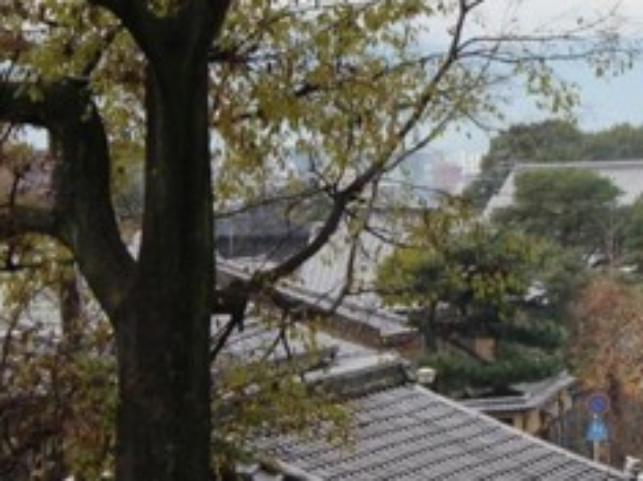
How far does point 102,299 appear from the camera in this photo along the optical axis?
17.9m

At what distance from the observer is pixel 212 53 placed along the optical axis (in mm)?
17996

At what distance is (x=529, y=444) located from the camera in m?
34.8

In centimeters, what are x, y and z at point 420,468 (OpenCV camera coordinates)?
(121, 282, 3005)

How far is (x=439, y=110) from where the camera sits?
18.8 m

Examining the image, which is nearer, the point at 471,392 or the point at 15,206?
the point at 15,206

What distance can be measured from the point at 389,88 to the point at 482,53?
2.50ft

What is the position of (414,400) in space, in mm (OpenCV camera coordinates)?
(1324, 2284, 34776)

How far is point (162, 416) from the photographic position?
17.6 metres

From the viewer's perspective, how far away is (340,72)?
18515 mm

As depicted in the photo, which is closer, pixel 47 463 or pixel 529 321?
pixel 47 463

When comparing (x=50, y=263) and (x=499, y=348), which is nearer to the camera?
(x=50, y=263)

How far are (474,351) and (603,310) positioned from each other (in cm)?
701

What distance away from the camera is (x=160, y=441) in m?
17.6

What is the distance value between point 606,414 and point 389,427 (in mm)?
41026

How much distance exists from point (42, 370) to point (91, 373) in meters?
0.37

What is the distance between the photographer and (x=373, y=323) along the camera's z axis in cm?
6181

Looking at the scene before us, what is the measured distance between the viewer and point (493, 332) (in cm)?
6848

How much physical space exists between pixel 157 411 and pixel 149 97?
2287mm

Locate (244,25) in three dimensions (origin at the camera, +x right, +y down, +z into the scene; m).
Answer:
(-0.59, -1.66, 18.96)

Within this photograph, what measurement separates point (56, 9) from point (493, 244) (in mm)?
24955
